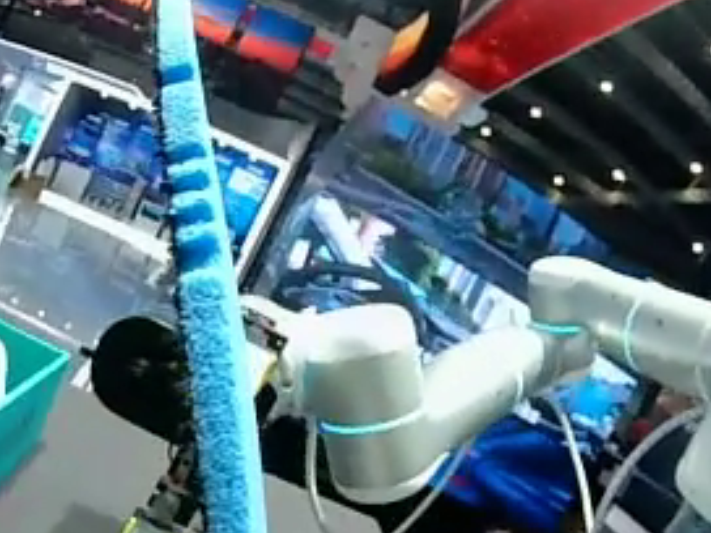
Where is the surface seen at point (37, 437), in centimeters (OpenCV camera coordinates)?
(-41.9, 21.7, 62.0)

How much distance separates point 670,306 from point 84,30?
7.564 metres

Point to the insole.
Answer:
(213, 502)

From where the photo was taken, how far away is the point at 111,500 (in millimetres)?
606

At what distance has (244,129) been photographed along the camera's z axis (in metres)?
7.015

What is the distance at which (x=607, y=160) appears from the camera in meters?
7.490

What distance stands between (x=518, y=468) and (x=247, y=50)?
624.2cm

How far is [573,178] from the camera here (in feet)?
25.620

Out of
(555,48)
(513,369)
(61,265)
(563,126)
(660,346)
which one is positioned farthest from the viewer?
(563,126)

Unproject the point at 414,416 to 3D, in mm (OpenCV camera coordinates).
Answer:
(54, 131, 477)

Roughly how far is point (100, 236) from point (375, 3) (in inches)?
179.26

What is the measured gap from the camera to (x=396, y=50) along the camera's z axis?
7.028m

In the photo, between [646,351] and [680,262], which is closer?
[646,351]

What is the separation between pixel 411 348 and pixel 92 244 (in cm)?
625.3

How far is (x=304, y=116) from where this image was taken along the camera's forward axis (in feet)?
23.491

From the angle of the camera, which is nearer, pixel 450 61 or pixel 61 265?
pixel 61 265

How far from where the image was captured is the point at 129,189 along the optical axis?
263.80 inches

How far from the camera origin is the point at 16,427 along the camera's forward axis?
496 millimetres
